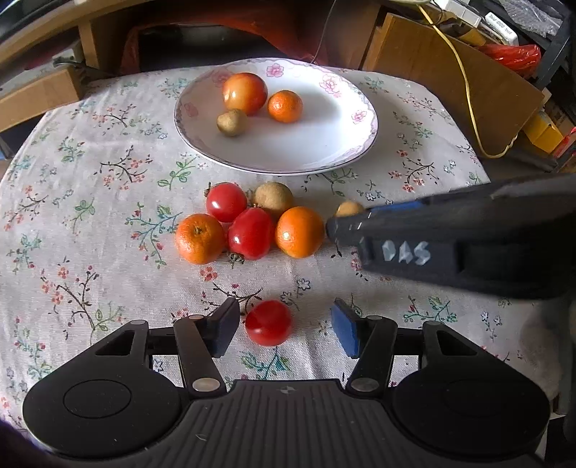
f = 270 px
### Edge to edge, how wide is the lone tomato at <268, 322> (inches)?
About 1.1 in.

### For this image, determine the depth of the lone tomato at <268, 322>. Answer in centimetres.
About 14.8 cm.

